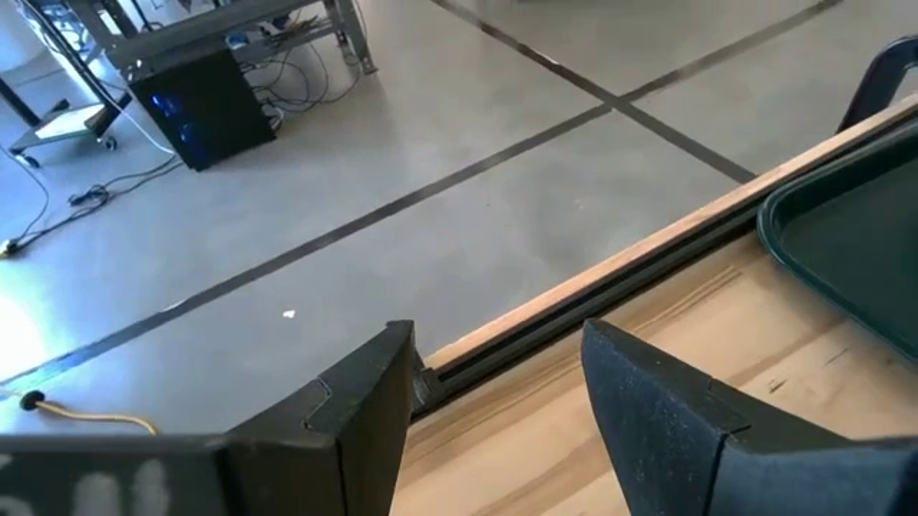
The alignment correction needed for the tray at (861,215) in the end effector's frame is 0.32 metres right and 0.04 metres down.
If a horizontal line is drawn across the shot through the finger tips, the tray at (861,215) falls above it.
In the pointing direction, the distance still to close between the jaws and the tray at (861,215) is 0.27 metres.
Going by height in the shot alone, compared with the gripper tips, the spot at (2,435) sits lower.
